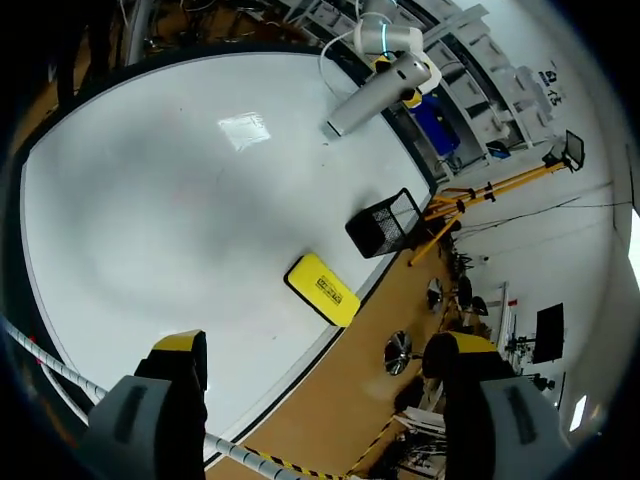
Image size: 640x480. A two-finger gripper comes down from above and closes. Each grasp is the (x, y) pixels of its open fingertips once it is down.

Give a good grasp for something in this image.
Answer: [[313, 328], [347, 282]]

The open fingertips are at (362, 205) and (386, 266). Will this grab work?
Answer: No

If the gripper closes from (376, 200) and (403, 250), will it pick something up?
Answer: Yes

